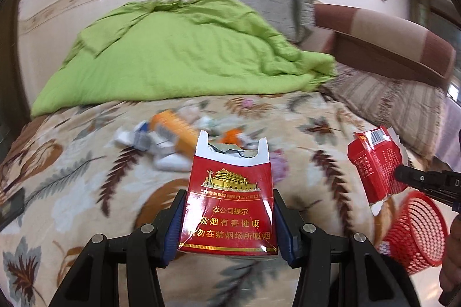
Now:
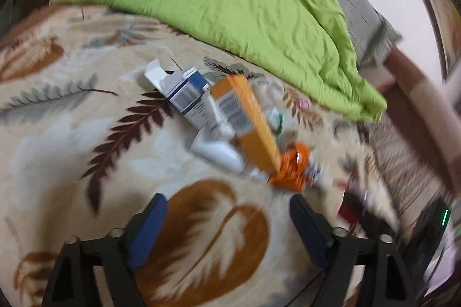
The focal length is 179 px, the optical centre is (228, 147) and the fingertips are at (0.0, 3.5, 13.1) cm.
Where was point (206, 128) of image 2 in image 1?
[158, 151]
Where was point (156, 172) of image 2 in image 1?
[139, 187]
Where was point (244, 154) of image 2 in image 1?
[188, 156]
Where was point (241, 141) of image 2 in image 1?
[181, 148]
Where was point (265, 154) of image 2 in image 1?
[192, 147]
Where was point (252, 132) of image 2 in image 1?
[179, 140]
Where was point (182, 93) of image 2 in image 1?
[142, 139]
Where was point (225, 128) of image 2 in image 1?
[163, 145]
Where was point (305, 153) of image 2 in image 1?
[228, 135]
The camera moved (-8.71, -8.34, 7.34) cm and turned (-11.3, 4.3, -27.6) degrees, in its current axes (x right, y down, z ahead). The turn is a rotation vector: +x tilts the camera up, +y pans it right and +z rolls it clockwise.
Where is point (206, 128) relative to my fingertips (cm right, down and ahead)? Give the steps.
Match in image 1: (158, 151)
Lens distortion: too large to triangulate
Depth by eye ≈ 18.7 cm
Right of the camera ≈ -2.4 cm
Down from the camera ≈ -2.1 cm
From the fingertips = (right, down, depth) - fingertips = (-2.4, -2.1, 18.7) - (0.0, 3.5, 13.1) = (-2.4, -5.6, 5.6) cm
Between the fingers? no
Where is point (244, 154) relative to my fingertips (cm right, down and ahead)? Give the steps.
Match in image 1: (188, 156)
Lens distortion: small
With the camera's turn undone = (188, 156) rotated by (11.3, -4.3, 27.6) degrees = (182, 98)
Disparity in x = 182 - 244 = -62 px
Pixels from centre = 182 - 228 = -46 px
Depth = (focal length × move right - pixels from centre × move ahead) / disparity = (179 × (-8.71) - (-46) × 7.34) / (-62) = (-1559.09 - (-337.64)) / (-62) = -1221.45 / (-62) = 19.7 cm
Right of the camera = (x - centre x) × depth / focal length = (244 - 228) × 19.7 / 179 = 1.8 cm
Down from the camera = (y - centre y) × depth / focal length = (154 - 147) × 19.7 / 179 = 0.8 cm
From the fingertips = (right, down, depth) - fingertips = (1.8, 0.8, 19.7) - (0.0, 3.5, 13.1) = (1.8, -2.7, 6.6) cm
Between the fingers? no
